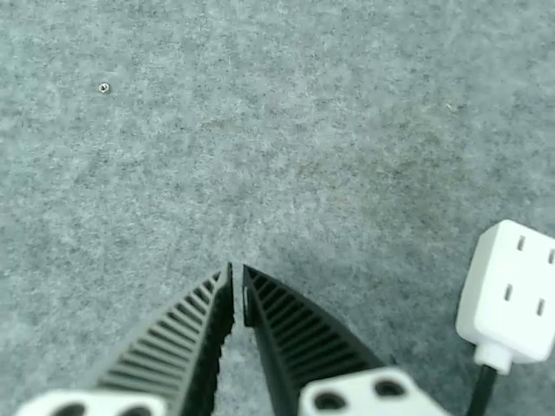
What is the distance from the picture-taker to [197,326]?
95mm

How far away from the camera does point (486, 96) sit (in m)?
0.200

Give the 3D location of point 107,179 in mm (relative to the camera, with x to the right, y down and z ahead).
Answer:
(-79, -14, 183)

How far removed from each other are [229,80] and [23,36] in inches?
4.60

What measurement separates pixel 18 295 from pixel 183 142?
9.7 centimetres

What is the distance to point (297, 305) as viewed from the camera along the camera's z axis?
0.106 m

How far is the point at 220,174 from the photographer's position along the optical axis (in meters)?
0.184

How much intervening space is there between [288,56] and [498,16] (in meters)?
0.120

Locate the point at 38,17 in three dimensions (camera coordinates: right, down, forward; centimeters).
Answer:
(-13.2, -10.7, 21.7)

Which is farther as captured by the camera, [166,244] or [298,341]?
[166,244]

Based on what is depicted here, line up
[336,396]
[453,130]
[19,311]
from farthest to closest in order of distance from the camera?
[453,130], [19,311], [336,396]

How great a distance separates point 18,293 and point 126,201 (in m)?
0.058

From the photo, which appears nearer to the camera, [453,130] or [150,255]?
[150,255]

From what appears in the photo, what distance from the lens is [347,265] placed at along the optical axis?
0.170 metres

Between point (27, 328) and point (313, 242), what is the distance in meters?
0.124

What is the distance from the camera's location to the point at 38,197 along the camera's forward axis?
0.180 metres

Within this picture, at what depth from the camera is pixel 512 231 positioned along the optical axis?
0.154 m

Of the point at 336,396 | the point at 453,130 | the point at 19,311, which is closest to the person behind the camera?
the point at 336,396

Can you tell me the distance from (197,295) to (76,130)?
0.128 m

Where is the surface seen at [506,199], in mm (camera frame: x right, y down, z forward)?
(106, -4, 180)

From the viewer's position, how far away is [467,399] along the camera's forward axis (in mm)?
152

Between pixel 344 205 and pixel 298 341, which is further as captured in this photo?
pixel 344 205

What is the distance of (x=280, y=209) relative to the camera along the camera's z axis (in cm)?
17.9
